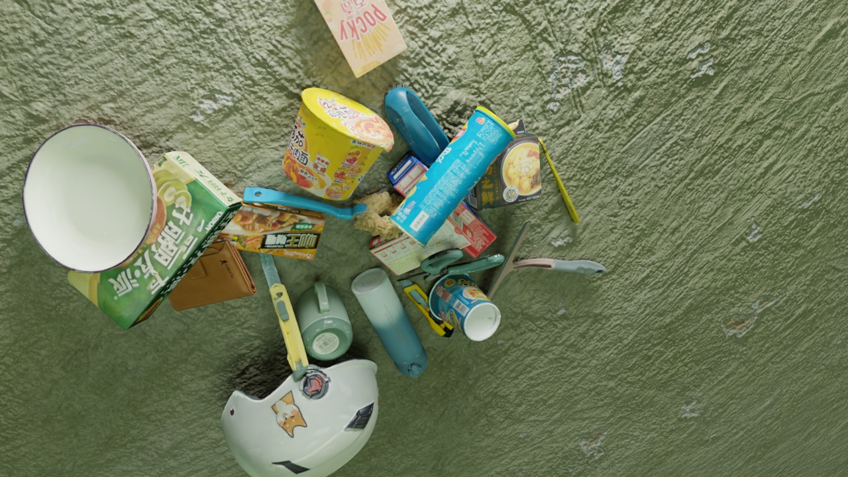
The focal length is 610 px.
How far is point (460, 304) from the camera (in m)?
1.002
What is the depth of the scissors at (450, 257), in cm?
99.1
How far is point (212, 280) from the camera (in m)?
0.900
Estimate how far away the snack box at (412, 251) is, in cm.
97.8
